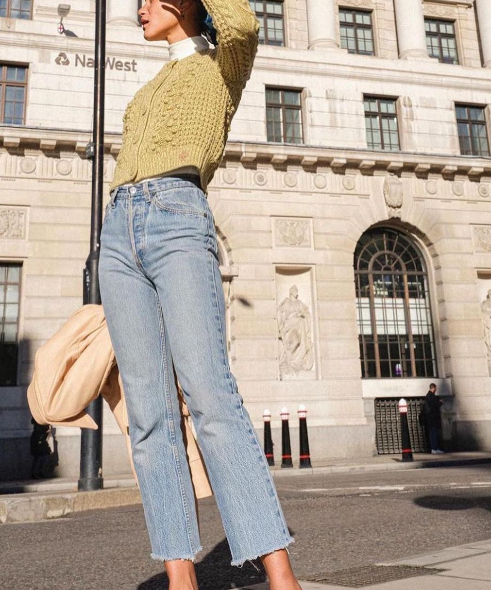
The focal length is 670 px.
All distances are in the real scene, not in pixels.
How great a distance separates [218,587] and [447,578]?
39.1 inches

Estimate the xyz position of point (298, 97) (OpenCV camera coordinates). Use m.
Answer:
(1.60, -6.01, 20.46)

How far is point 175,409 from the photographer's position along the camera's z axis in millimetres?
2315

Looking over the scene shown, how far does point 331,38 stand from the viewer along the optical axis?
69.4 feet

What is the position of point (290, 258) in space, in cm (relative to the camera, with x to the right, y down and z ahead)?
(126, -103, 1889)

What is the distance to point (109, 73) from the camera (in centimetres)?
1841

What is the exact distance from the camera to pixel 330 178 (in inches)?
781

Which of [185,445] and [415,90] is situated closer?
[185,445]

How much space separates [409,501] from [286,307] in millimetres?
12139

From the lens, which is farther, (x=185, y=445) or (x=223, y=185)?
(x=223, y=185)

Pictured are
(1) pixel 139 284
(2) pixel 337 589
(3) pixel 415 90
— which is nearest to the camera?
(1) pixel 139 284

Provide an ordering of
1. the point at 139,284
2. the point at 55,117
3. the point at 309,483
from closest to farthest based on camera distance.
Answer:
the point at 139,284
the point at 309,483
the point at 55,117

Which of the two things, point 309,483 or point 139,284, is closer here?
point 139,284

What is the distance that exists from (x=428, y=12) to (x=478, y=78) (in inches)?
123

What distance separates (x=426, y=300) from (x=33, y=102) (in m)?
12.6

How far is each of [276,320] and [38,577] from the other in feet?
49.0

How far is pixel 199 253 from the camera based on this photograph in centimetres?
217

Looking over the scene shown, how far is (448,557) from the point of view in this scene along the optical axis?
3354 millimetres

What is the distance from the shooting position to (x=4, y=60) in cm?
1798

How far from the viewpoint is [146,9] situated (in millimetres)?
2499

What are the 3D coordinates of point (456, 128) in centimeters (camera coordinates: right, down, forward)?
(668, -528, 2136)

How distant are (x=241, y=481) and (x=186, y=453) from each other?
1.24 feet

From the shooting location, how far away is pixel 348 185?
19942mm
